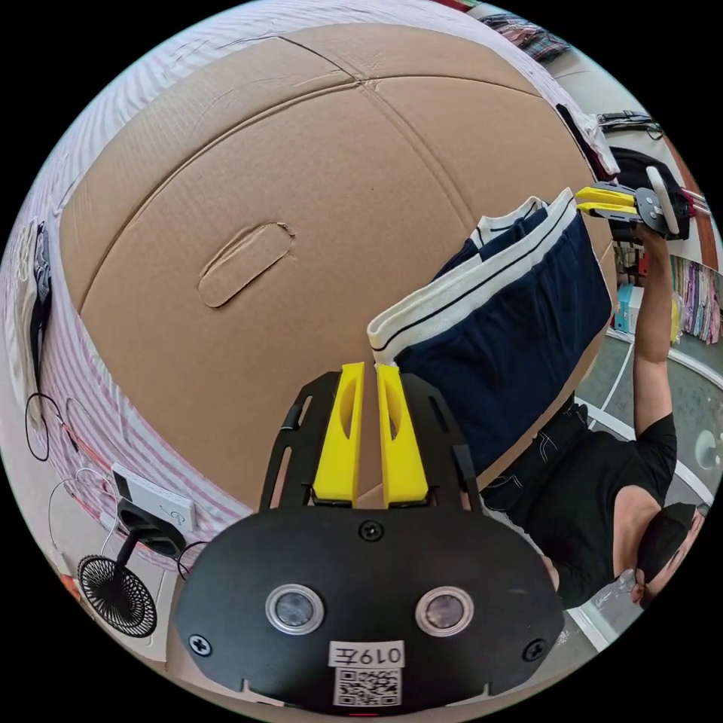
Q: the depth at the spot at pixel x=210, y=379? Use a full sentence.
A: The z-distance from the camera to the spot at pixel x=210, y=379 is 215 mm.
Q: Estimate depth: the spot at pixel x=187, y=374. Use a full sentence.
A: Relative to the camera, the spot at pixel x=187, y=374 sits at a depth of 207 mm.
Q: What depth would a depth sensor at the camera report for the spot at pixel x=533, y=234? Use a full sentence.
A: The camera sees the spot at pixel x=533, y=234 at a depth of 229 mm.
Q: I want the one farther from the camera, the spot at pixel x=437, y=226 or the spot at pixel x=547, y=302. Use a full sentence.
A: Of the spot at pixel x=437, y=226 and the spot at pixel x=547, y=302, the one with the larger depth is the spot at pixel x=547, y=302.
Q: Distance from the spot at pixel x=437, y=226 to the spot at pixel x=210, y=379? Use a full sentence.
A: distance from the spot at pixel x=210, y=379 to the spot at pixel x=437, y=226 is roughly 337 mm
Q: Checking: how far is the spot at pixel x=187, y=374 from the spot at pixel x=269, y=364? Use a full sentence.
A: The vector from the spot at pixel x=187, y=374 to the spot at pixel x=269, y=364 has a length of 111 mm.
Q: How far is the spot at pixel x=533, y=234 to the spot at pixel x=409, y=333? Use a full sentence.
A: The straight-line distance between the spot at pixel x=533, y=234 and the spot at pixel x=409, y=333 is 272 mm.
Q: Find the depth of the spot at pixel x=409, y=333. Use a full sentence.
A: The range from the camera to the spot at pixel x=409, y=333 is 241 mm.
